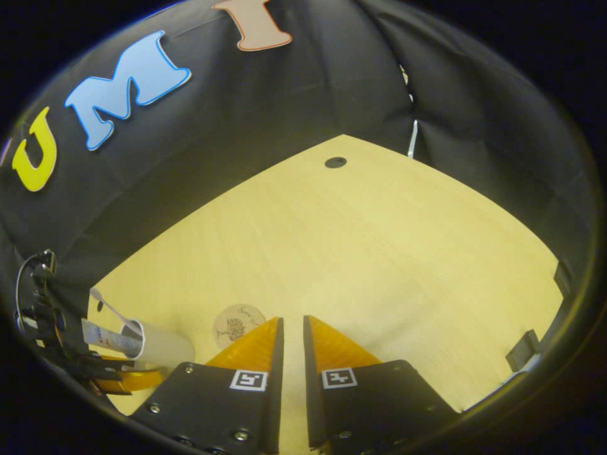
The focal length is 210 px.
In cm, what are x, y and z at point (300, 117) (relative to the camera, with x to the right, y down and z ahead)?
(-0.3, -37.2, 52.6)

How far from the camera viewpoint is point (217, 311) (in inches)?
11.57

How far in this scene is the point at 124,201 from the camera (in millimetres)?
425

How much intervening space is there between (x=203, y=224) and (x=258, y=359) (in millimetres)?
494

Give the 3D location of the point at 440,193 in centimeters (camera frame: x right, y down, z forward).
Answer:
(26.9, -7.6, 32.8)

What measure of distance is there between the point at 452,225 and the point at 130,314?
736mm

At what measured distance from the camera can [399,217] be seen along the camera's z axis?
1.068 ft

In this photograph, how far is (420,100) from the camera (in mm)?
443

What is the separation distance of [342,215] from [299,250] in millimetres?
109

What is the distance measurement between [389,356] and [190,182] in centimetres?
63.1

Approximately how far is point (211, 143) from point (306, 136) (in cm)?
29.2

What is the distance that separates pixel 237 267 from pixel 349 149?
0.472m

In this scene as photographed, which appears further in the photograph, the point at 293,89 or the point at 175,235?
the point at 175,235

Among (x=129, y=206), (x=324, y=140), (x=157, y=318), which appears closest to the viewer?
(x=157, y=318)

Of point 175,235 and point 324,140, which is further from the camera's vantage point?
point 324,140

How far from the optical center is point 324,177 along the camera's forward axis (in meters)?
0.476

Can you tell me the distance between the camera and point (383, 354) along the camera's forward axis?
0.619 ft

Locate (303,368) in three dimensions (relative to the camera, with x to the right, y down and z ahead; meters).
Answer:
(0.004, 0.204, 0.201)

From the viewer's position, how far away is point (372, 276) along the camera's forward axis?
0.271 m

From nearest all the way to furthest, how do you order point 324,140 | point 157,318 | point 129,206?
point 157,318 → point 129,206 → point 324,140

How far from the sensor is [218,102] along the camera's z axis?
1.270 ft

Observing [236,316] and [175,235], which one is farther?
[175,235]

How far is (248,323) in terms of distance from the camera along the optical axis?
0.264 meters
